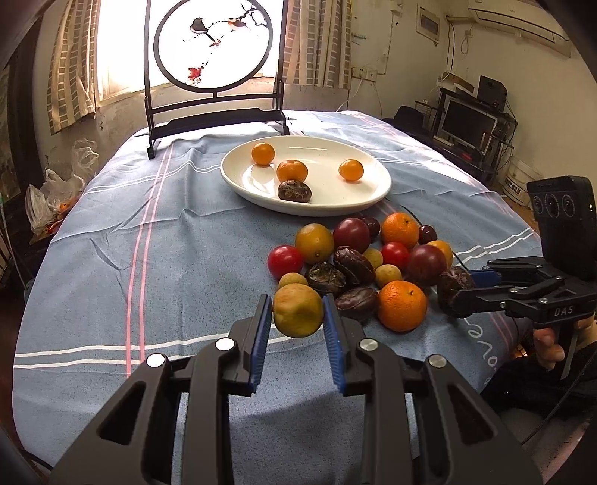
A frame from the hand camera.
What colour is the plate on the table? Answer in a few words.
White
is the blue striped cloth at pixel (x=149, y=253) nearer to camera compared to the yellow fruit at pixel (x=297, y=310)
Answer in JSON.
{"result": false}
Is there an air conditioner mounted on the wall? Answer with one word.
Yes
The surface at (x=259, y=332) closer than 0.05 meters to the lens? Answer in JSON.
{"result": false}
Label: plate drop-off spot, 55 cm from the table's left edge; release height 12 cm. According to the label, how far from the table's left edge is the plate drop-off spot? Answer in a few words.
55 cm
the depth at the surface at (x=266, y=238)? I need it in m. Answer in JSON.
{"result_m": 0.246}
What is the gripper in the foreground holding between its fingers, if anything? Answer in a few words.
A round yellowish fruit
